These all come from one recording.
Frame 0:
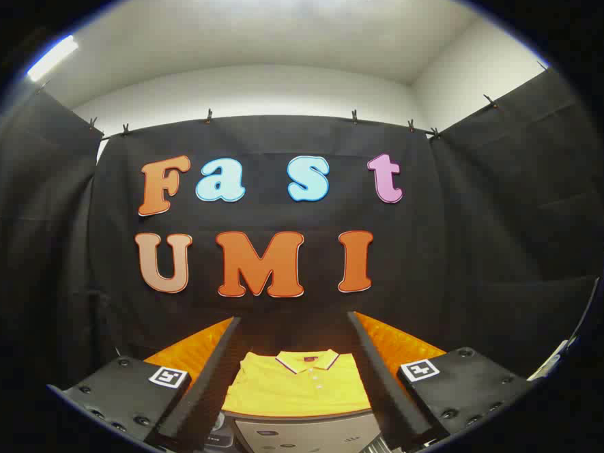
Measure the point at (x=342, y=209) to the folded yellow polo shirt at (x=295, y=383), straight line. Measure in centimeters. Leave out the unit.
84.5
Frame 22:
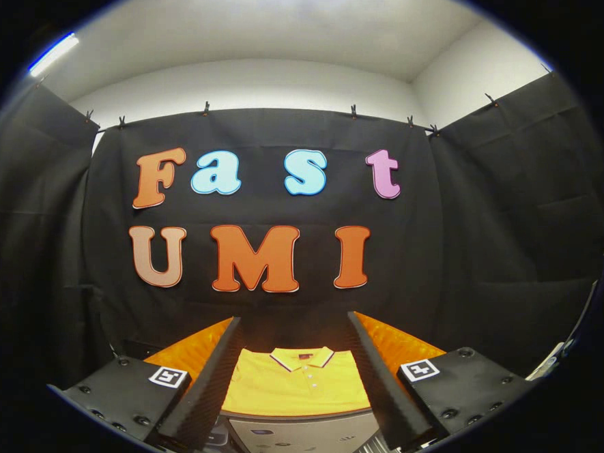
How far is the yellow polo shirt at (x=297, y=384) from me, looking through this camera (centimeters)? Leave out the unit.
39.5
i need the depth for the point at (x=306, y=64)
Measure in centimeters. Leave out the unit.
175.1
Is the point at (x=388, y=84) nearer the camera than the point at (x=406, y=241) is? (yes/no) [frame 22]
No
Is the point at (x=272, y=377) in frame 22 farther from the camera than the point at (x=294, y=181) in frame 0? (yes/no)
No
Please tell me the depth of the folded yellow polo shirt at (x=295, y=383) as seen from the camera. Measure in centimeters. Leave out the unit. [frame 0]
40.9
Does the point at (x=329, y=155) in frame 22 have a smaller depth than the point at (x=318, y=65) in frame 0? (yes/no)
Yes
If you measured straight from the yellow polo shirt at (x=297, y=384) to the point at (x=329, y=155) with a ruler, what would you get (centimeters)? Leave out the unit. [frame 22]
107.5
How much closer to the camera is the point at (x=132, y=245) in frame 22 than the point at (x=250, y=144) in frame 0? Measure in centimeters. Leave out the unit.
20.6
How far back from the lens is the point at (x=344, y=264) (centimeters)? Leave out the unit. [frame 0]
98.2
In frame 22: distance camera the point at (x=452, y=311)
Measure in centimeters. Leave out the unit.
97.8
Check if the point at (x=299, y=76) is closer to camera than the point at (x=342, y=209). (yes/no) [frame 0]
No
